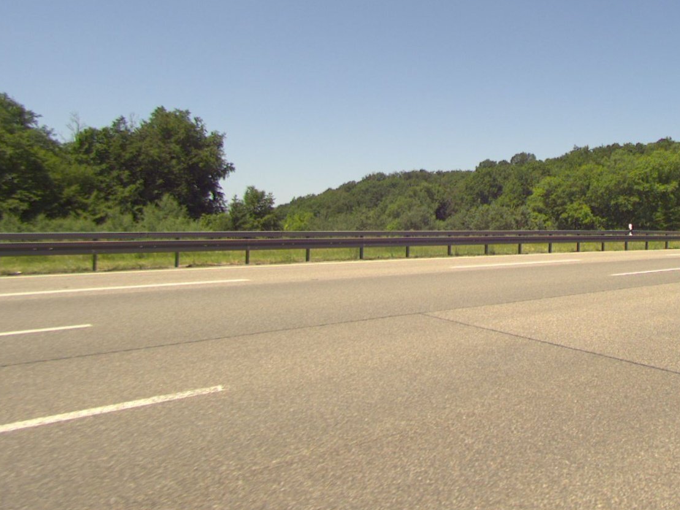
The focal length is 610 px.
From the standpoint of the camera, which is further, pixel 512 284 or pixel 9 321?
pixel 512 284

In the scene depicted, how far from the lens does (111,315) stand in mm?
9000

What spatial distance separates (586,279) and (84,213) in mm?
79253

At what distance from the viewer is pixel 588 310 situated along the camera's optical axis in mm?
8862

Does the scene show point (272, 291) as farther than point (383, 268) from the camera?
No

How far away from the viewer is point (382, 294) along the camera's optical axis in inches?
428

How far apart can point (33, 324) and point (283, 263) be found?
1011cm

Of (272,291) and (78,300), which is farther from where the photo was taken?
(272,291)

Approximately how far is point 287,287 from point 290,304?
2180mm

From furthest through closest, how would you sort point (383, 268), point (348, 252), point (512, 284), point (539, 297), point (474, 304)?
point (348, 252)
point (383, 268)
point (512, 284)
point (539, 297)
point (474, 304)

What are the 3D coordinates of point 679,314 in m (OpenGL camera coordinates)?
(4.97, -0.86, -8.39)

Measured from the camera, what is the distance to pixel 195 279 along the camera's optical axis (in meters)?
13.5

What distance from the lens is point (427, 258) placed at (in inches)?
792

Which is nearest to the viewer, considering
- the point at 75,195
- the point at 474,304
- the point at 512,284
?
the point at 474,304

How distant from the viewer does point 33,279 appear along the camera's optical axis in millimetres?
13778

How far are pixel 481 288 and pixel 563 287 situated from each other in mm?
1653

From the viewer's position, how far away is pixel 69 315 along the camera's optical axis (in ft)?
29.8

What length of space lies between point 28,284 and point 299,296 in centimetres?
573

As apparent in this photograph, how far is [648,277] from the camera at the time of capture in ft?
44.2

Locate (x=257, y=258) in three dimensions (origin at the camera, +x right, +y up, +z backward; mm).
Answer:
(-2482, -86, -19507)

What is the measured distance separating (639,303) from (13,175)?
80794mm

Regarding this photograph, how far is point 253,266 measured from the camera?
16848 mm

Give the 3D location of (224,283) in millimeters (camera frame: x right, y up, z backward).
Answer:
(-2262, -531, -12813)
